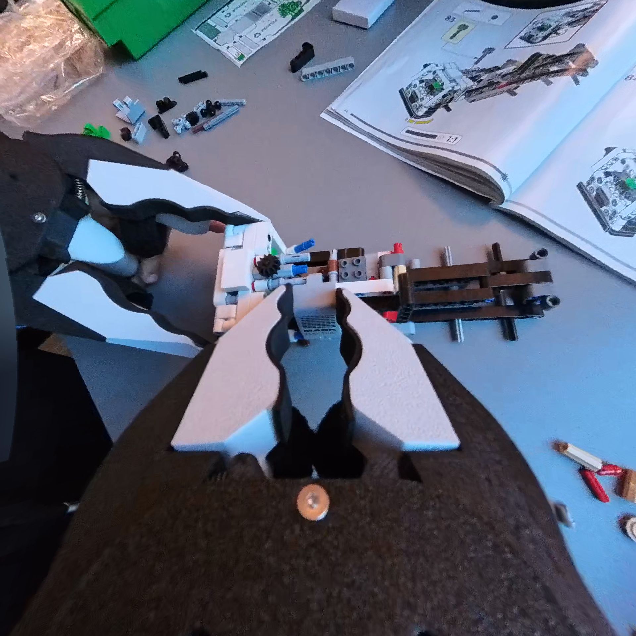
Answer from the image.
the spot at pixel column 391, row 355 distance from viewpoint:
8.9 centimetres
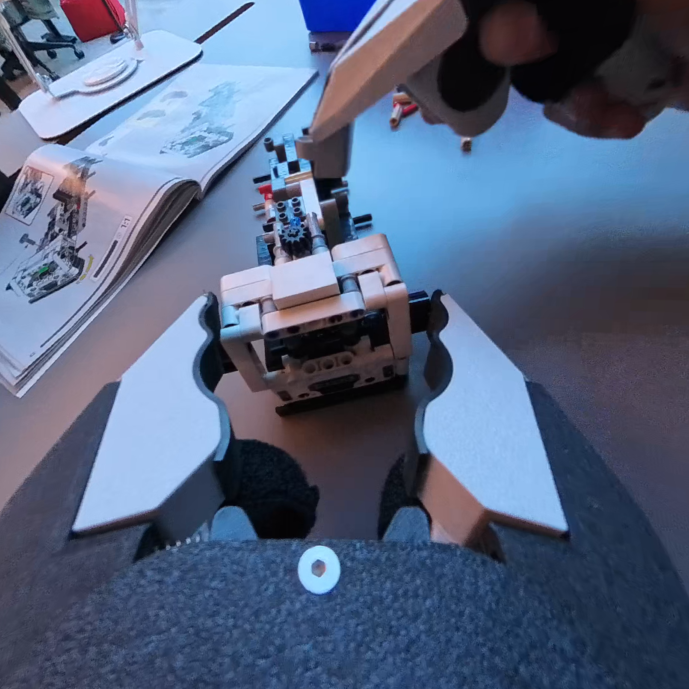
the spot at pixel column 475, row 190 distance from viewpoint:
22.8 centimetres
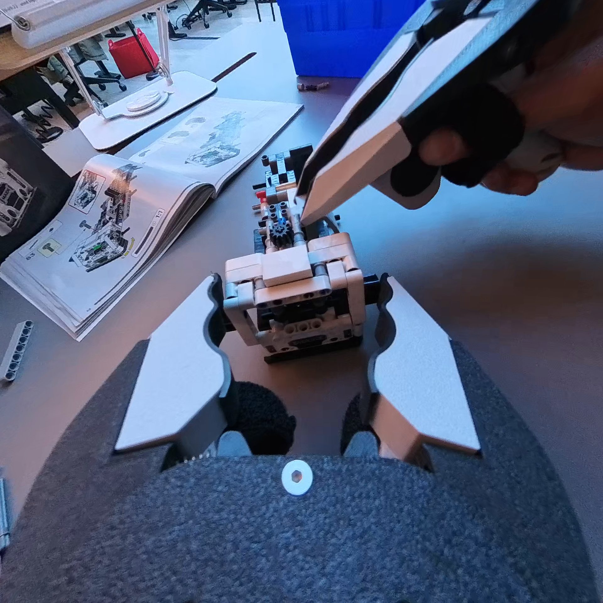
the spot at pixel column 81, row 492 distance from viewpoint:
5.1 centimetres
